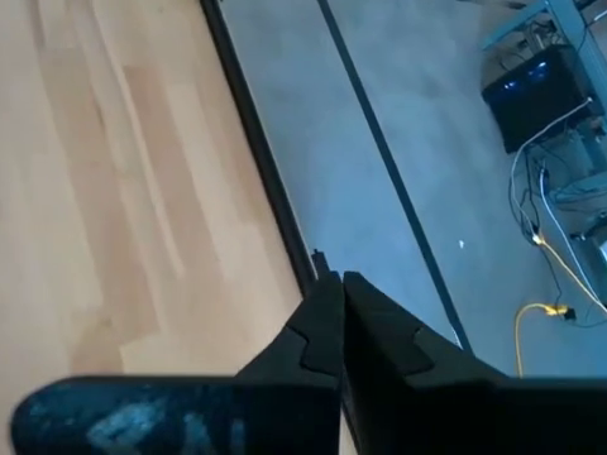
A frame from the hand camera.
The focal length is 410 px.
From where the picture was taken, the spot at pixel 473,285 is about 7.0 feet away.
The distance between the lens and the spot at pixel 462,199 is 7.5 feet.
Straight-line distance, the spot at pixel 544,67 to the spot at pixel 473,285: 4.6 feet.
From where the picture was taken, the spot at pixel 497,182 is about 8.3 feet away.
